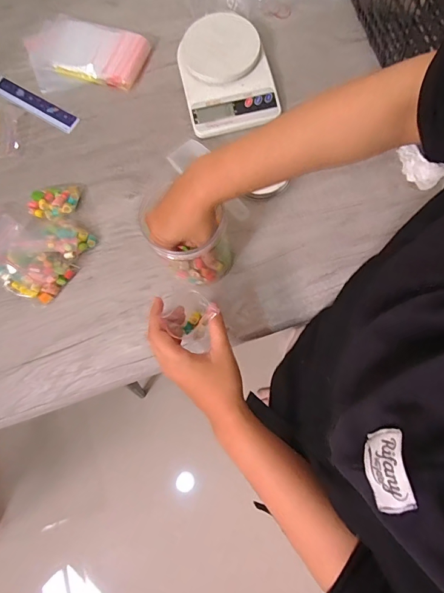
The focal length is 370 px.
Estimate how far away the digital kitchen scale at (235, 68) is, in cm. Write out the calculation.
Edges: (210, 14), (239, 131)
True size: about 17.7 cm
Size in pixels = sqrt((239 - 210)^2 + (131 - 14)^2) = 121 px
Distance = focal length * true size / size in pixels = 370 * 17.7 / 121 = 54.1 cm
